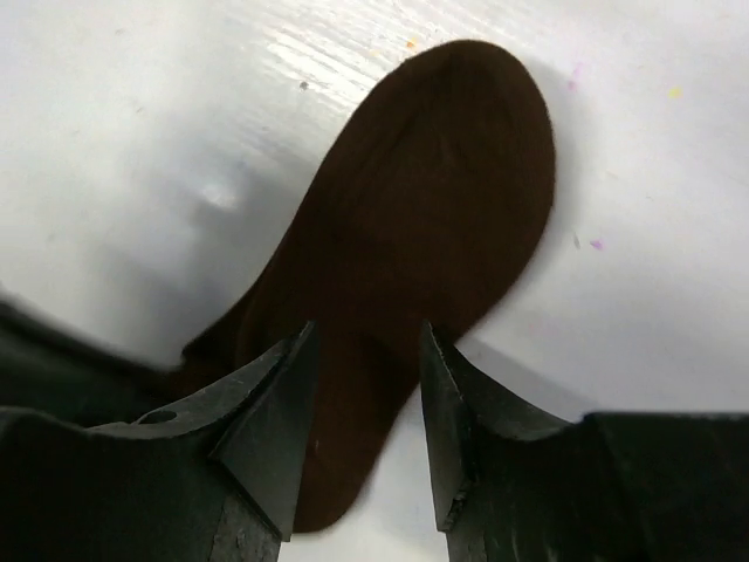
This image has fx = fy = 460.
The camera depth at the dark brown fabric sock @ [419, 221] is 6.7 inches.
Aligning the TCP with the dark brown fabric sock @ [419, 221] requires a shift to the right.
